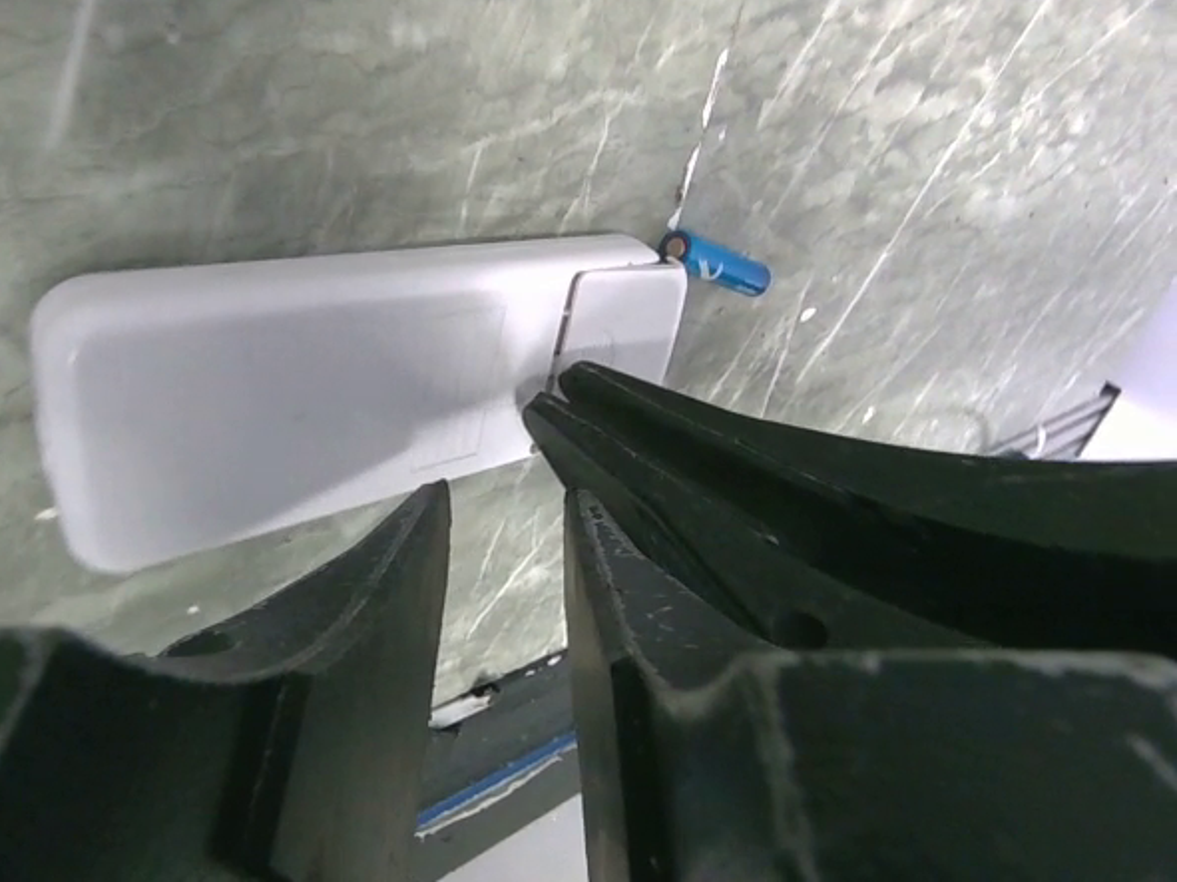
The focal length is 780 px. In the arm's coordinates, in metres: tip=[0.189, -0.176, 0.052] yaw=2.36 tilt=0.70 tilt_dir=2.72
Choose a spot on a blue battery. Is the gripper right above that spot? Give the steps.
Blue battery: pixel (706, 259)
Spot straight below the gripper: (431, 430)
Gap right in the picture ≈ 0.088 m
Gap up in the picture ≈ 0.010 m
Picture right, in the arm's axes = (cos(yaw), sin(yaw)) = (cos(2.36), sin(2.36)) = (-0.710, 0.704)
Picture up, in the arm's axes = (-sin(yaw), cos(yaw)) = (-0.704, -0.710)
Move = gap right × picture right + gap up × picture up = 0.088 × (-0.710, 0.704) + 0.010 × (-0.704, -0.710) = (-0.070, 0.055) m
Goal = tip + move = (0.189, -0.176) + (-0.070, 0.055) = (0.119, -0.121) m
Distance to move = √((-0.070)² + 0.055²) = 0.089 m
Lined up (within 0.02 m)? 0.089 ≥ 0.02, so no
